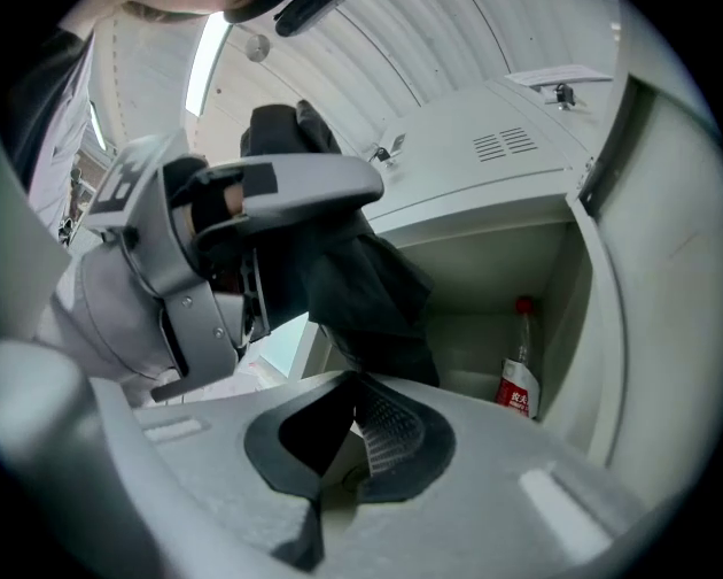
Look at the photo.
What depth does the camera see point (375,178) at?
4.1 in

How much more depth does point (343,134) have than point (317,341)?
42.5 in

What distance is there between point (328,359) and point (343,134)?
73.0 in

Is point (373,126) nearer to the point the photo was taken from than point (503,194)? Answer yes or no.
no

distance from camera to point (348,225)?
4.5 in

Give the depth of point (328,359) relative to the camera.
8.0 in

